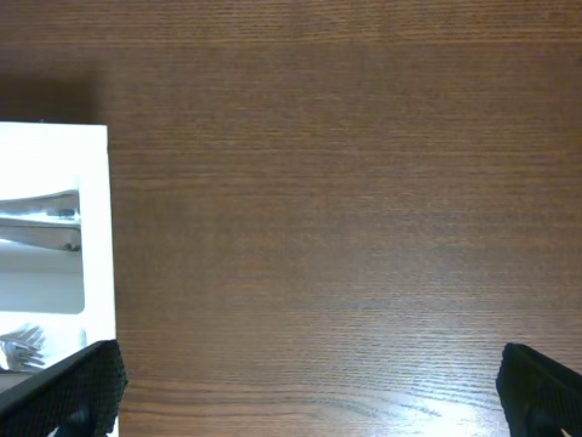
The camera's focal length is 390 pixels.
1. Can you confirm the fork at <1, 356> lies to the right of the end effector?
a) Yes b) No
b
